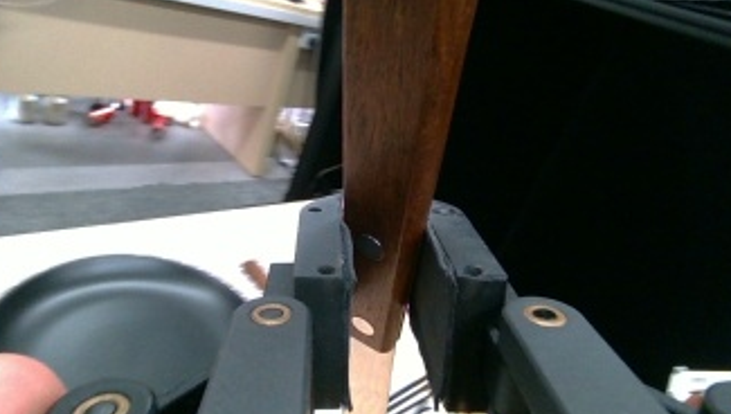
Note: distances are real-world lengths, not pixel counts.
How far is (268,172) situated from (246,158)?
13.3 centimetres

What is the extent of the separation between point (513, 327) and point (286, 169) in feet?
8.279

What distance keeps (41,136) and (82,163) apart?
0.260 m

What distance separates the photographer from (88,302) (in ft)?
1.275

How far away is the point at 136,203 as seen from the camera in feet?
5.974

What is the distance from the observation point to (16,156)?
1808 millimetres

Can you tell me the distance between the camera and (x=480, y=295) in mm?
78

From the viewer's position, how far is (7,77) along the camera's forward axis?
4.863 feet

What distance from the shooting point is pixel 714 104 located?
1.021 m

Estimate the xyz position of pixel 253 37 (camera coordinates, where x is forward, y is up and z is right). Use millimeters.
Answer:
(1972, 693, -462)

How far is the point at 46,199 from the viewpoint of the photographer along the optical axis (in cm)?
165.7

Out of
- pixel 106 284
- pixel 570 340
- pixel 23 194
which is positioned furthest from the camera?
pixel 23 194

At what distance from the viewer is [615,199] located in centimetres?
118.5

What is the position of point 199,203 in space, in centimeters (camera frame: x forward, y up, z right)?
(197.4, 1.3, -68.8)

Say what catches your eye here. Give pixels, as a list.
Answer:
- wooden-handled utensil (396, 145)

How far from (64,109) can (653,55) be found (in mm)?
2408

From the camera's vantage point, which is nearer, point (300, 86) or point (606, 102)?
point (606, 102)

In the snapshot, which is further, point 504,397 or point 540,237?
point 540,237
